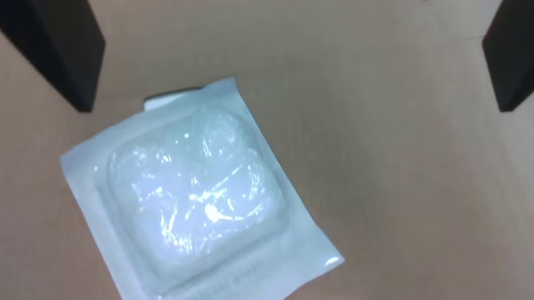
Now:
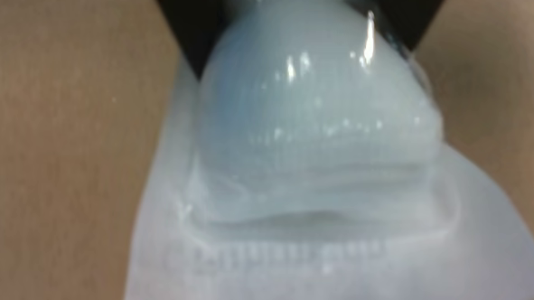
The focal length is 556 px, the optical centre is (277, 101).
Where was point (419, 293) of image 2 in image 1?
out of view
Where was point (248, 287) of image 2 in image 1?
out of view
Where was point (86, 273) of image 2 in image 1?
out of view
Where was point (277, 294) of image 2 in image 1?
out of view
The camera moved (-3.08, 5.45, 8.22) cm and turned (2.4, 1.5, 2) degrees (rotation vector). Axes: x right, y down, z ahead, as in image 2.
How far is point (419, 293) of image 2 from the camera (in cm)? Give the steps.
Same point in image 1: out of view, so can't triangulate
Estimated depth ≈ 10.3 cm
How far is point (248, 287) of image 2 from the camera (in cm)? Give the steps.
Same point in image 1: out of view, so can't triangulate
Estimated depth ≈ 9.8 cm
